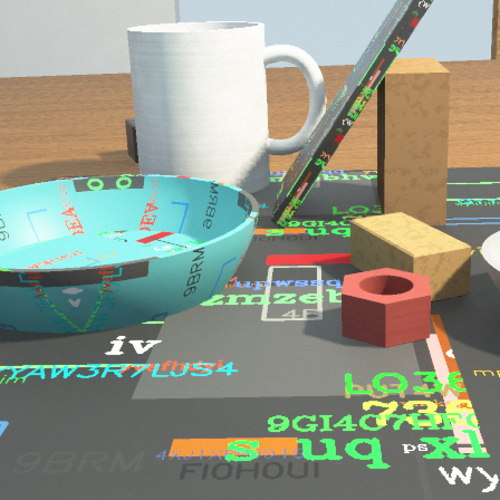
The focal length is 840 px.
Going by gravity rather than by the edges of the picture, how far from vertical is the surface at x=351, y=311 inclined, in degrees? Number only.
0
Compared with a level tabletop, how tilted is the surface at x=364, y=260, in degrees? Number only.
90
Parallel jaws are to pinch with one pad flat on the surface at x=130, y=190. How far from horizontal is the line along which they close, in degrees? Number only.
17
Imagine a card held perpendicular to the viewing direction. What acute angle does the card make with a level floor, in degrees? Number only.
71
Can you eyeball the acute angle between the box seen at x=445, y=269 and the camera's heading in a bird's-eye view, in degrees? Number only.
19
